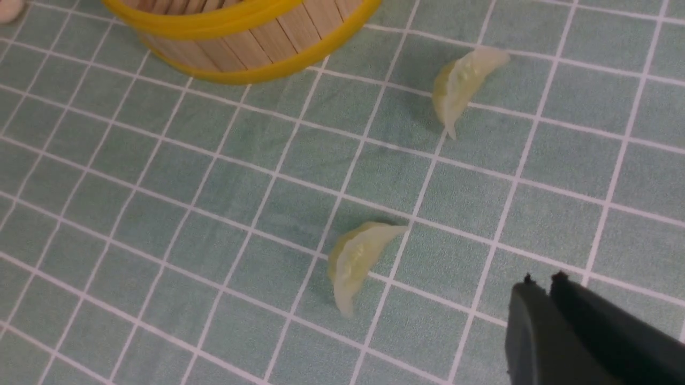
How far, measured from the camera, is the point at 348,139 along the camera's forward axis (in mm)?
316

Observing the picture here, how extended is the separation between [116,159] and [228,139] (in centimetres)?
9.0

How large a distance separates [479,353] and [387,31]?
215mm

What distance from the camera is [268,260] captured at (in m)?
0.305

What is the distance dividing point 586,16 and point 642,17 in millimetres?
31

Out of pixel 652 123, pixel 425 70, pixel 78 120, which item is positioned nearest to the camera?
pixel 652 123

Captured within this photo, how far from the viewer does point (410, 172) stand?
299 mm

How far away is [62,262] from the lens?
34.4 cm

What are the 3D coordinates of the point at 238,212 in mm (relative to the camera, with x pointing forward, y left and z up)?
(320, 75, -7)

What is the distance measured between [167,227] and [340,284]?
5.42 inches

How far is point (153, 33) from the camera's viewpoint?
0.303m

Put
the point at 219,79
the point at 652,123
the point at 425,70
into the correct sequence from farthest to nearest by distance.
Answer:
the point at 219,79 > the point at 425,70 > the point at 652,123

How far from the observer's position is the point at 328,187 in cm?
31.0

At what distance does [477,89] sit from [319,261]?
0.476 feet

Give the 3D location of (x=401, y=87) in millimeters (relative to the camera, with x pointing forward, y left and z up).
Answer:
(318, -32, 75)

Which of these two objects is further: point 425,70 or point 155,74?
point 155,74

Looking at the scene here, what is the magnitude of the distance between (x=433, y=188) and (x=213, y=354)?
16.7 cm

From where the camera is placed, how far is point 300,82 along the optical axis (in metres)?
0.338

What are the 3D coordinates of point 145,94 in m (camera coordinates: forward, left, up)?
(0.368, 0.156, 0.081)

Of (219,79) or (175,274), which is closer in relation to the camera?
(175,274)

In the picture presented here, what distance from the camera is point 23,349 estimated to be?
0.332m

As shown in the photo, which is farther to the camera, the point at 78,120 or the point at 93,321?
the point at 78,120

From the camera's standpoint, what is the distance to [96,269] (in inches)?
13.22
